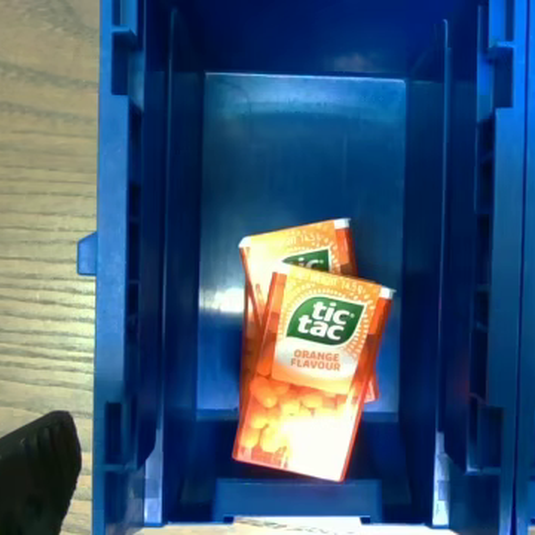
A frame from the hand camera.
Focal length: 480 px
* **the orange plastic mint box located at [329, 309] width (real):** 0.033 meters.
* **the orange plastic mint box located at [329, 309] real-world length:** 0.063 meters.
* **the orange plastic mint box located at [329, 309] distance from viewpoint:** 0.142 meters.
